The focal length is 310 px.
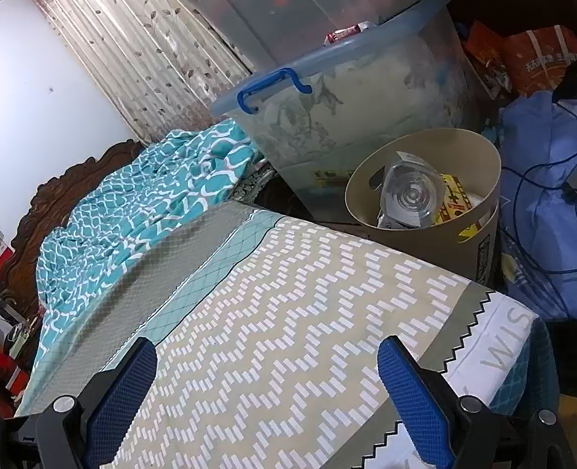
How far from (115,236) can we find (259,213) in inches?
42.20

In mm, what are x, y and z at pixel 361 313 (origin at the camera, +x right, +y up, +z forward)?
(59, -62, 235)

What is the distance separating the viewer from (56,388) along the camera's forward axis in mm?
450

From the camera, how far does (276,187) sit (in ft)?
2.501

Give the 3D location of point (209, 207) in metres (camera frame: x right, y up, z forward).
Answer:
(-0.178, 0.064, 0.684)

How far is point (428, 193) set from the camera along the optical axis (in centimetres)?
27.4

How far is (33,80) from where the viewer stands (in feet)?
5.397

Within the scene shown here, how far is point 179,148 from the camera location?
146.0 centimetres

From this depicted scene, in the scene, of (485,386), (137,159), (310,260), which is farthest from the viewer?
(137,159)

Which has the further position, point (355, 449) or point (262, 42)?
point (262, 42)

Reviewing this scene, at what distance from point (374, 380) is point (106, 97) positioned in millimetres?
2807

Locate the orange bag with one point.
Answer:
[539, 62]

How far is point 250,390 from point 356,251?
0.512 feet

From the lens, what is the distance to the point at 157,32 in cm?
131.6

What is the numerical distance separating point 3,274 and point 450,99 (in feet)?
8.989

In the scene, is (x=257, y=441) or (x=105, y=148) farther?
(x=105, y=148)

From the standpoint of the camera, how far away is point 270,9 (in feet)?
1.421

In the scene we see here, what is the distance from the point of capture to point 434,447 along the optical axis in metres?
0.062
